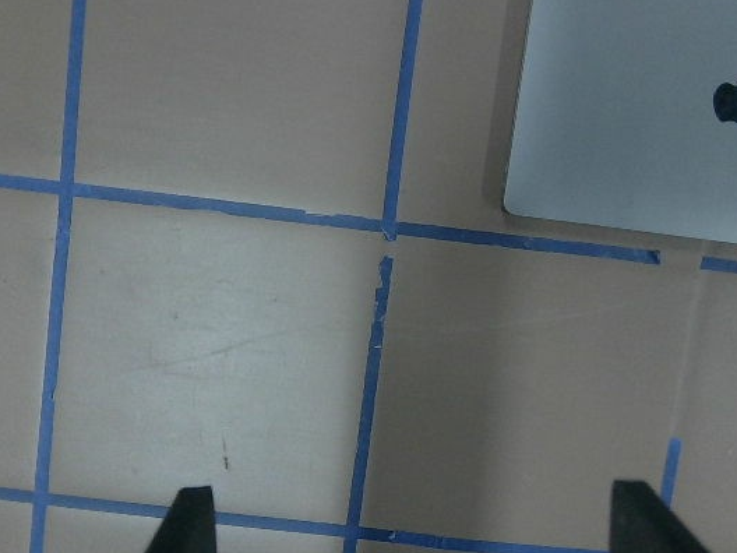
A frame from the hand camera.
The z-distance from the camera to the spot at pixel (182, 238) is 48.4 cm.
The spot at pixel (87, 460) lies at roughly 50.2 cm from the camera.
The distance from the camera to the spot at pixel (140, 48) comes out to 46.8 cm.
